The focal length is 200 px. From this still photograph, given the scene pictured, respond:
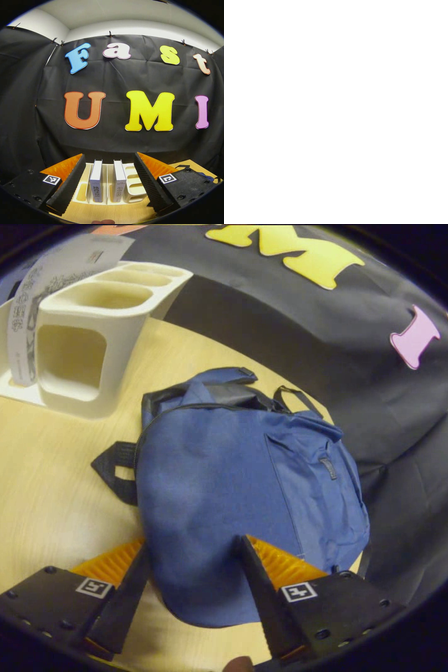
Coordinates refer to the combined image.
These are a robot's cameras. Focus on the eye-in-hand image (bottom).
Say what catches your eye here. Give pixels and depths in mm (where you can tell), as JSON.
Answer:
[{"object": "wooden table", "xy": [9, 491]}, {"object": "blue schoolbag", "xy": [233, 472], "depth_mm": 190}, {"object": "white bookshelf", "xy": [96, 361], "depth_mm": 158}]

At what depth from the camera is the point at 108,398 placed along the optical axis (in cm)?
19.9

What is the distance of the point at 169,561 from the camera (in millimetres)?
127

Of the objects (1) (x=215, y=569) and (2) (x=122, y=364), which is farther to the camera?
(2) (x=122, y=364)

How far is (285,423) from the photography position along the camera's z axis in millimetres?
268

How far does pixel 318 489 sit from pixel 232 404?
0.163 metres

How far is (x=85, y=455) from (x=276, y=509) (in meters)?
0.210

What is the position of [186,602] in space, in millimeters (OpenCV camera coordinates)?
(-24, 135, 112)

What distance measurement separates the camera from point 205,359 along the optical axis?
16.47 inches

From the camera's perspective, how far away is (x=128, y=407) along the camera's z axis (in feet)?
0.809

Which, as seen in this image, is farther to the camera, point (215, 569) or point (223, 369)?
point (223, 369)

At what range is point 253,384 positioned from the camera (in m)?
0.454

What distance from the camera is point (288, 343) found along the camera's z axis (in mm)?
478

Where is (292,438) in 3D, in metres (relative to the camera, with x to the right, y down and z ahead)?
(0.092, -0.016, 0.266)

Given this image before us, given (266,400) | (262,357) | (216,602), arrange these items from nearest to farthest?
(216,602) < (266,400) < (262,357)

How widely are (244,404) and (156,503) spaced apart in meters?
0.191

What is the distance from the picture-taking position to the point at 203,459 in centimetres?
18.4

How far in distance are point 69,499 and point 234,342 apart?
55.8 cm
